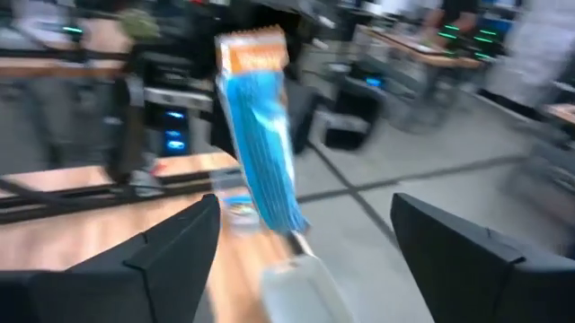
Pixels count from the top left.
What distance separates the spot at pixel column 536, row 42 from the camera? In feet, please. 12.7 feet
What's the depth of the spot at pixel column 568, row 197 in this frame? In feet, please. 9.0 feet
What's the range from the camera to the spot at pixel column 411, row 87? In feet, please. 11.2 feet
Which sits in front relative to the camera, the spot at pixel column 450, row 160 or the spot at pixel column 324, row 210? The spot at pixel column 324, row 210
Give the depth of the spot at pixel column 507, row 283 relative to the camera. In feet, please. 0.2 feet
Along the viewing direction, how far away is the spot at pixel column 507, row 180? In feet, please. 9.4 feet
